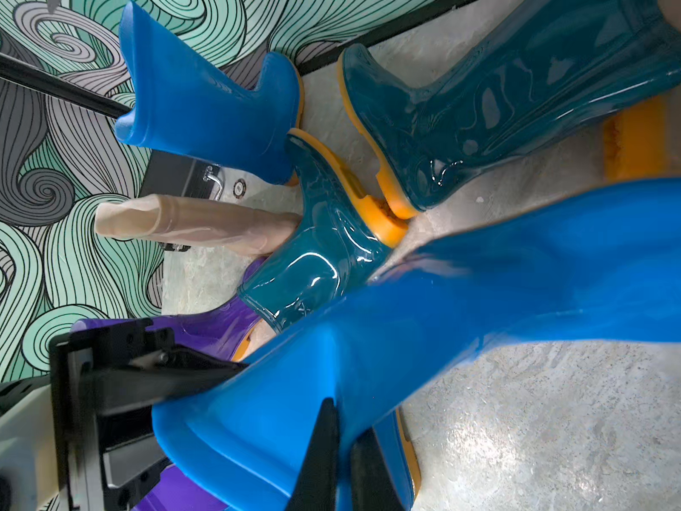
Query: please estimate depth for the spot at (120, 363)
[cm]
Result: 16.8 centimeters
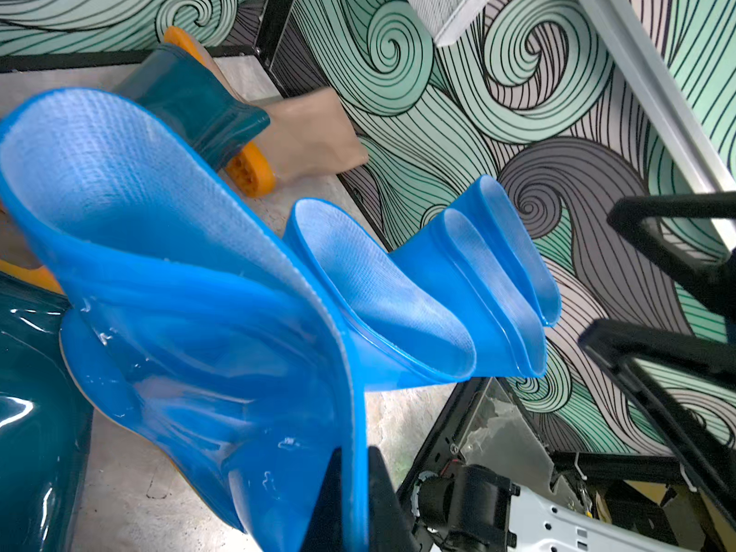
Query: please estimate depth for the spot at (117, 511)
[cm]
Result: 28.6 centimeters
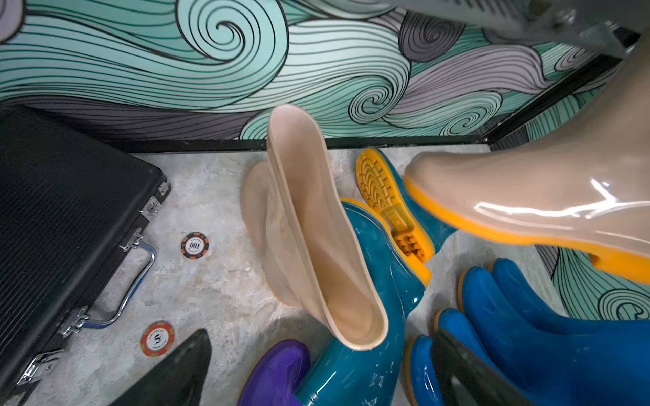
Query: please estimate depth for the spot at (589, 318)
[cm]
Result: 57.5 centimeters
